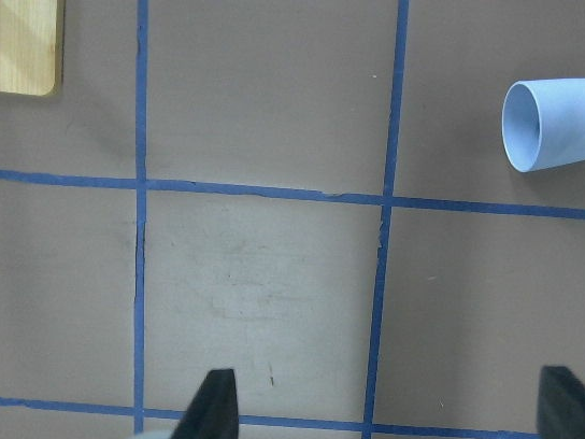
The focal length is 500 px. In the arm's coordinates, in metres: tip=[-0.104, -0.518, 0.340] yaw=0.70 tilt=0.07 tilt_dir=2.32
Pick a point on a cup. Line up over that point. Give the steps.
Cup: at (558, 121)
Going straight down, the gripper lands at: (371, 248)
Gap right in the image: about 0.148 m
Gap up in the image: about 0.109 m
Image right, in the arm's axes = (cos(yaw), sin(yaw)) = (cos(0.70), sin(0.70)) = (0.765, 0.644)
Image up, in the arm's axes = (-sin(yaw), cos(yaw)) = (-0.644, 0.765)
Move = gap right * image right + gap up * image up = 0.148 * (0.765, 0.644) + 0.109 * (-0.644, 0.765) = (0.043, 0.179) m
New position = tip + move = (-0.104, -0.518) + (0.043, 0.179) = (-0.061, -0.339) m
Length of the move = sqrt(0.043^2 + 0.179^2) = 0.184 m
Already lined up (within 0.02 m)? 0.184 >= 0.02, so no
